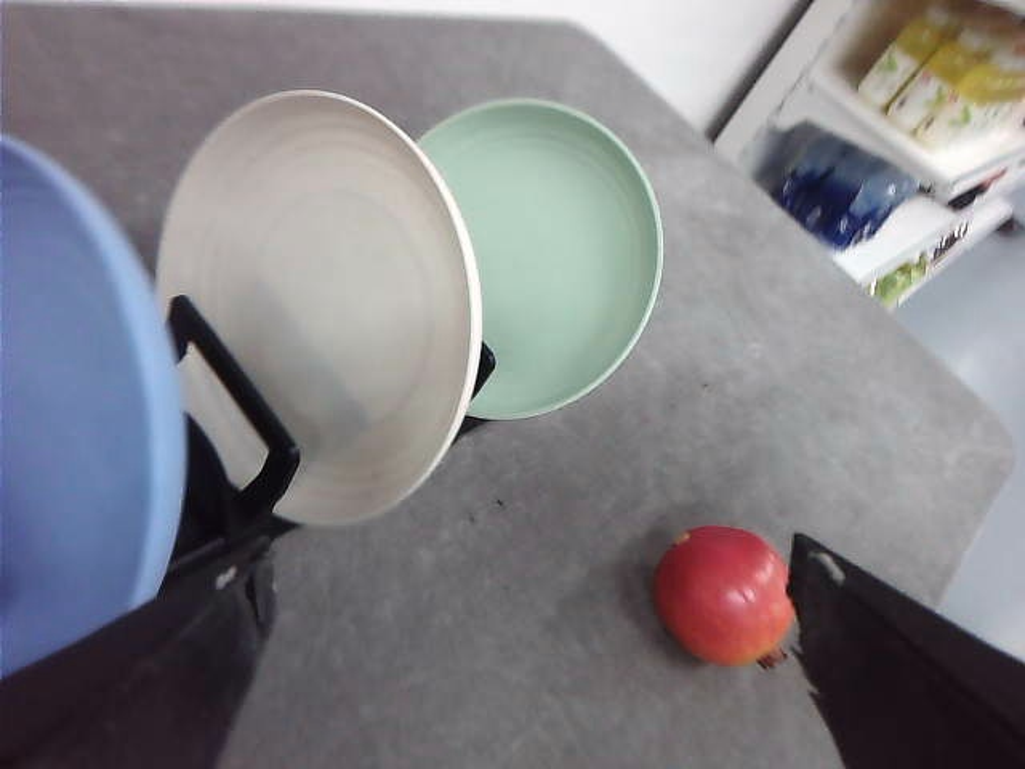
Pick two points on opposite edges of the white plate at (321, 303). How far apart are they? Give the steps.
Real size: about 21.7 cm
Edge pixels: (234, 112), (427, 476)
Size in pixels = sqrt((427 - 234)^2 + (476 - 112)^2) = 412 px
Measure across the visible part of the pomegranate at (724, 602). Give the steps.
Real size: about 8.8 cm
Edge pixels: (722, 665), (727, 526)
Size in pixels = sqrt((727 - 722)^2 + (665 - 526)^2) = 139 px
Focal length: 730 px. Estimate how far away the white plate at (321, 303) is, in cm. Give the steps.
Depth = focal length * real size / size in pixels = 730 * 21.7 / 412 = 38.4 cm
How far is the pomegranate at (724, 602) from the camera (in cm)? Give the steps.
Depth = focal length * real size / size in pixels = 730 * 8.8 / 139 = 46.2 cm
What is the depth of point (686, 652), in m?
0.490
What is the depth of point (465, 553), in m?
0.477
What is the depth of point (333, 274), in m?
0.391
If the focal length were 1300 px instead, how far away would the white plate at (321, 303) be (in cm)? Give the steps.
Depth = focal length * real size / size in pixels = 1300 * 21.7 / 412 = 68.5 cm
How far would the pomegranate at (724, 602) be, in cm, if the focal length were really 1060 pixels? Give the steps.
Depth = focal length * real size / size in pixels = 1060 * 8.8 / 139 = 67.1 cm
